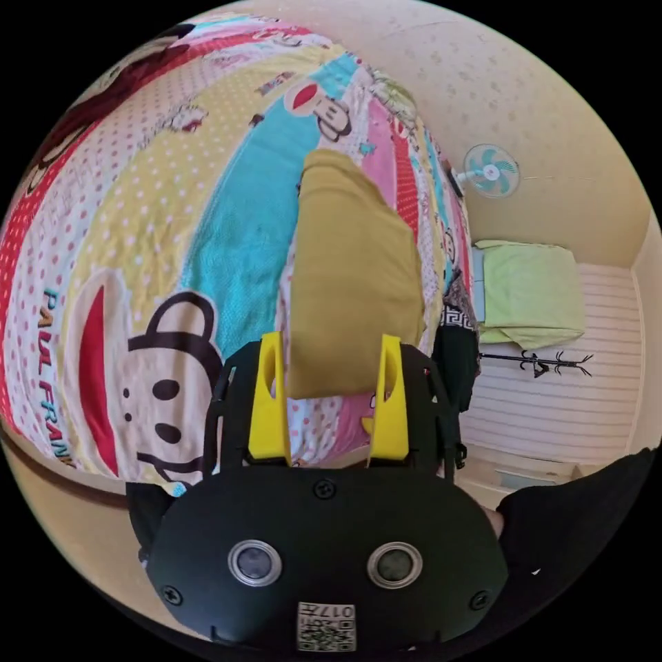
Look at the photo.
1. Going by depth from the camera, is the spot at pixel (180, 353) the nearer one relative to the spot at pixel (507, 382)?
Yep
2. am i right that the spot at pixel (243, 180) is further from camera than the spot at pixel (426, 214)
Nope
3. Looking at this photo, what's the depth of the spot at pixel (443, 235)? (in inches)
24.5
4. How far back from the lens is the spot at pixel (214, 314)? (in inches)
6.2
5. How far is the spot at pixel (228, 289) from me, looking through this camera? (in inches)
6.6
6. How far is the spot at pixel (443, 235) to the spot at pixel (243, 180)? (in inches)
28.6
